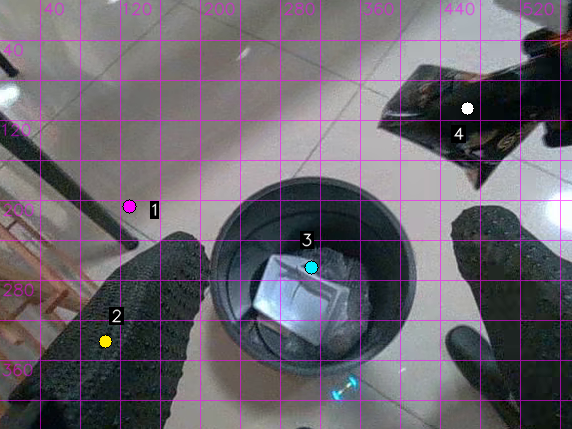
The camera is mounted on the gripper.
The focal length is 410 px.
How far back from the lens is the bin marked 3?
65.8 centimetres.
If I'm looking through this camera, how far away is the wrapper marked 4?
21.3 centimetres.
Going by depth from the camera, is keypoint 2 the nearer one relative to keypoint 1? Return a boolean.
True
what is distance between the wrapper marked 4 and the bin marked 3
47.1 centimetres.
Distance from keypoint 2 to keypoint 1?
79.0 centimetres.
